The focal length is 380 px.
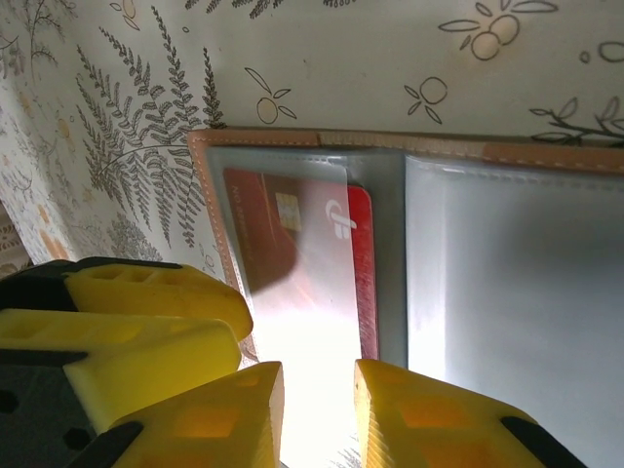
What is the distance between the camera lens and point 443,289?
0.287 ft

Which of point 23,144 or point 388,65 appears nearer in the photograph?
point 388,65

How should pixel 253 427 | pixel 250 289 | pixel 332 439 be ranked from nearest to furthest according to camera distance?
pixel 253 427 < pixel 250 289 < pixel 332 439

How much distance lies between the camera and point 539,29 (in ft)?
0.21

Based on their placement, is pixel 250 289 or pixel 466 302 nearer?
pixel 466 302

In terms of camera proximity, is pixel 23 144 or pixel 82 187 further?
pixel 23 144

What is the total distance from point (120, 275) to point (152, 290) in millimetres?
18

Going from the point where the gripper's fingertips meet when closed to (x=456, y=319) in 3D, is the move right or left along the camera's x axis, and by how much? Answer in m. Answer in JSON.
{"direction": "right", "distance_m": 0.032}

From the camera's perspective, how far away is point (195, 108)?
13.6 cm

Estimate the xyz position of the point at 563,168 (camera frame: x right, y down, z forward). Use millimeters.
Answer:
(43, -11, 66)

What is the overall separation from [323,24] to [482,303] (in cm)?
7.4

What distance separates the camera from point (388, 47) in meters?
0.08

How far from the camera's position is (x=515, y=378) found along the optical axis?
0.08 metres

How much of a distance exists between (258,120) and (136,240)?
148 mm

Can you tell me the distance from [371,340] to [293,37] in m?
0.09

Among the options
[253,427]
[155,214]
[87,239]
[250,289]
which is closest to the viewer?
[253,427]

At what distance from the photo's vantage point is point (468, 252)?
80 mm

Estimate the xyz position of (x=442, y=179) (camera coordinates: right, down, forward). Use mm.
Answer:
(26, -11, 77)

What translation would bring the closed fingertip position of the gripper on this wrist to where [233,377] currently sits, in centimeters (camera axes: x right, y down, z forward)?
(-1.8, -0.5, -1.3)

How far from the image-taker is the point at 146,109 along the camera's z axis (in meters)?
0.16

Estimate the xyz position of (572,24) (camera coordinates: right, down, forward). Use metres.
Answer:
(0.042, -0.034, 0.062)

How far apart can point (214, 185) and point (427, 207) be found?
0.08 m

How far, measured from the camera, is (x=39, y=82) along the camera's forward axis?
8.82 inches

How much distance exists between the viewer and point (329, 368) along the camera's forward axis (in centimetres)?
13.4

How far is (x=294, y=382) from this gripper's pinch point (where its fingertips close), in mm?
73

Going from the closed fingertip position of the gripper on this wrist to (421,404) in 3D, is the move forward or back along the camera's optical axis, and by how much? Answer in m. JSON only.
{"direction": "back", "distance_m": 0.023}

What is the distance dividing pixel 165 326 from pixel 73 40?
0.15 metres
